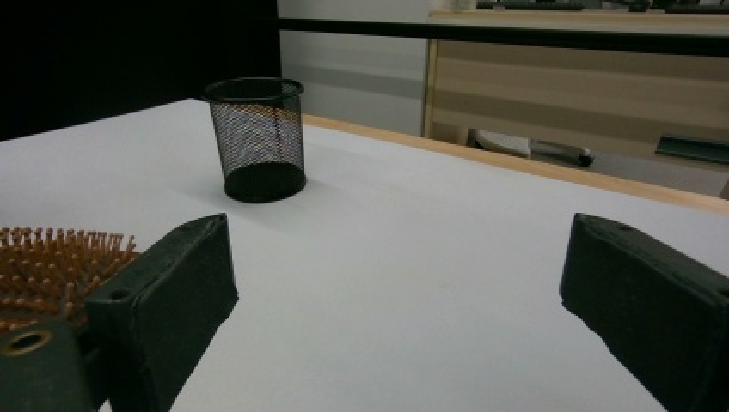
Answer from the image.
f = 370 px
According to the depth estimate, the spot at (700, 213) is 34 cm from the camera.
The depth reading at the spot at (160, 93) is 144 cm.
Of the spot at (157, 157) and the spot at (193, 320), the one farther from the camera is the spot at (157, 157).
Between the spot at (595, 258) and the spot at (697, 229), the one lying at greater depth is the spot at (697, 229).
